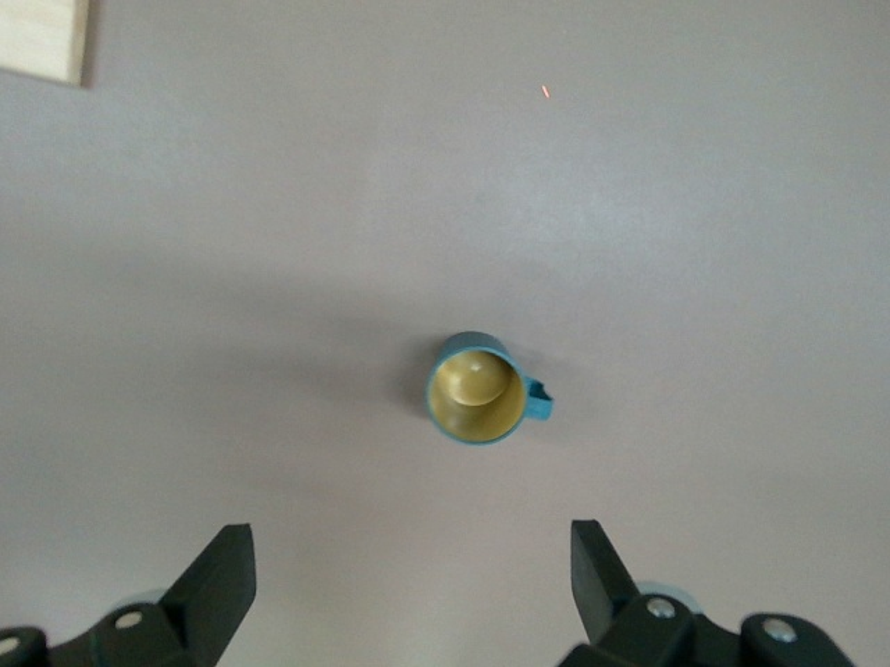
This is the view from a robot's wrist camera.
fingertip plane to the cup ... 35.1 centimetres
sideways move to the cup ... 4.5 centimetres to the right
